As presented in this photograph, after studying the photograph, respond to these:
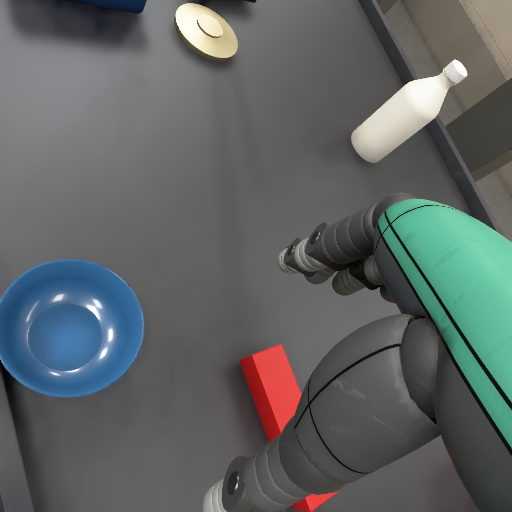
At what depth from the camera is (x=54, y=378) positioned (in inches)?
15.26

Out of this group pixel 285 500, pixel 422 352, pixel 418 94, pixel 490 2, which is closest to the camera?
pixel 422 352

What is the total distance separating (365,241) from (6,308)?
336 millimetres

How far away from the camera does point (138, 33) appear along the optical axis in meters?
0.630

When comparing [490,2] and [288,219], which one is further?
[490,2]

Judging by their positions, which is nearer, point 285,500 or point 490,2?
point 285,500

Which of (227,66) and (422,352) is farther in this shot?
(227,66)

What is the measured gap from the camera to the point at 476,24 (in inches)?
122.93

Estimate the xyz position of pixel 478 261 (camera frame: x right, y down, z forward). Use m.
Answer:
(0.049, 0.001, 0.096)

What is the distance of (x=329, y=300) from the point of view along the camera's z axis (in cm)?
61.6

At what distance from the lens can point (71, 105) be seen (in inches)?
20.60

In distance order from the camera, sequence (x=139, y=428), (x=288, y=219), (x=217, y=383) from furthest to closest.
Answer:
(x=288, y=219) → (x=217, y=383) → (x=139, y=428)

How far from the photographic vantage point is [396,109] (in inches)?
28.08

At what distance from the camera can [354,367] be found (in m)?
0.098

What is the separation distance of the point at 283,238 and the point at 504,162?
98.0cm

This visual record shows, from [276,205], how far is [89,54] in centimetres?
32.3

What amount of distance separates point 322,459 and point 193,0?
79.5 centimetres

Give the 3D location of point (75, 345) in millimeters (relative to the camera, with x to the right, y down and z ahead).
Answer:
(-173, 86, 412)

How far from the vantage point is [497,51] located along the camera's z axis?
3.045 m

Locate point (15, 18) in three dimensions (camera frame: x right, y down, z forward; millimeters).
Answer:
(-297, -293, 531)

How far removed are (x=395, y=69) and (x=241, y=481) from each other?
1.074 m

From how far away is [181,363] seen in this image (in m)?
0.467

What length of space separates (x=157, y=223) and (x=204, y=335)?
14.6 centimetres
